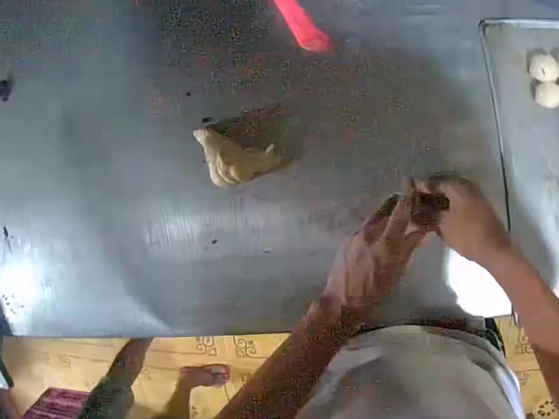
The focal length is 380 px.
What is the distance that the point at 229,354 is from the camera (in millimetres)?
1474

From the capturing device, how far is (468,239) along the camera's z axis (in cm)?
36.6

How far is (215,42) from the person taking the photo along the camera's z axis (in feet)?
1.62

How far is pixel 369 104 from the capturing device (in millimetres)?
468

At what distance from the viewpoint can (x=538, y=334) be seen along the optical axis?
0.32 m

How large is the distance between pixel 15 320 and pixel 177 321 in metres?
0.47

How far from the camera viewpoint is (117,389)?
104.5cm

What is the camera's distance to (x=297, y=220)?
0.51 m

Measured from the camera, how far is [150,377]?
1.63 metres

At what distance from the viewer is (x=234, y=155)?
494 mm

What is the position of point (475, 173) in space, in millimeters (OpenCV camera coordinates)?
(252, -54, 452)

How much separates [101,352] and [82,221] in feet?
3.83

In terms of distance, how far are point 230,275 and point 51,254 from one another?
38.3 centimetres

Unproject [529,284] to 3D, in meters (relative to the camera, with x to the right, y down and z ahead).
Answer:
(0.255, 0.071, 0.327)

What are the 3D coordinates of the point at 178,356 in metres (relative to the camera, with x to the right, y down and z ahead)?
(-0.483, 0.643, 1.617)

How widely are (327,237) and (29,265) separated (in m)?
0.61
